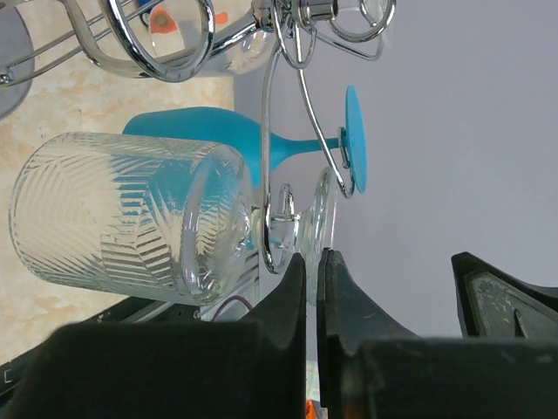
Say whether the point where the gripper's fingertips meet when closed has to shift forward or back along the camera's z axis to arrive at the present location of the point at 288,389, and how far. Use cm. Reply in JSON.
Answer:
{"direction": "back", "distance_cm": 9.6}

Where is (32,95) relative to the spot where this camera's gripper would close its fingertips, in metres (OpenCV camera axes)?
(-0.262, -0.134, 0.255)

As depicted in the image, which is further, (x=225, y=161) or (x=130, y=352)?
(x=225, y=161)

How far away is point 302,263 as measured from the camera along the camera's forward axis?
126 millimetres

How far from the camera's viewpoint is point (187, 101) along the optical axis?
60.4cm

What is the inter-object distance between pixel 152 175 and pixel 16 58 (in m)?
0.325

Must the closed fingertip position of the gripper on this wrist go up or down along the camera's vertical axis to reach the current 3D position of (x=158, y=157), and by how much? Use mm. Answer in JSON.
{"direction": "up", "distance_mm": 38}

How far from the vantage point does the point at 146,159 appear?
14.3cm

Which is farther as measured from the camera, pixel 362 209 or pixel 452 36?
pixel 362 209

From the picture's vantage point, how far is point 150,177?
13.6cm

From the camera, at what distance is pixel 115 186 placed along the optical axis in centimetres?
13.7

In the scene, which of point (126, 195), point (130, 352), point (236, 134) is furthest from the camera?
point (236, 134)

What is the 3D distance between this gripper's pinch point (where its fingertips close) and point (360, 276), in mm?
622

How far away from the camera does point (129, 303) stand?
55.3cm

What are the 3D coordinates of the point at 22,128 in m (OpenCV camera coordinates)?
(-0.252, -0.080, 0.398)

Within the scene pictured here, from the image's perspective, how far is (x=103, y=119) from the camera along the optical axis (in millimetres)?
476

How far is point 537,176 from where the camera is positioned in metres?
0.564

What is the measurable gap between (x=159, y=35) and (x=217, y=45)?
39.3cm

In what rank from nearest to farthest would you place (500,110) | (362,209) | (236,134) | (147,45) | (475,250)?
(236,134) < (147,45) < (500,110) < (475,250) < (362,209)

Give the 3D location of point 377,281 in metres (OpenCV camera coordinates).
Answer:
(0.195, 0.142, 0.726)

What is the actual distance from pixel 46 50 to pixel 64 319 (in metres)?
0.293

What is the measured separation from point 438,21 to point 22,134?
0.594m

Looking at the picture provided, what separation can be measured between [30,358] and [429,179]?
612mm

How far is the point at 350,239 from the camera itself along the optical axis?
73.5 cm

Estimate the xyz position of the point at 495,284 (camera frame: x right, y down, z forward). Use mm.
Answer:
(140, 48, 230)

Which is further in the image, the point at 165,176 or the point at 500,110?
the point at 500,110

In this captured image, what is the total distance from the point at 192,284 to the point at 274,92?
0.654 metres
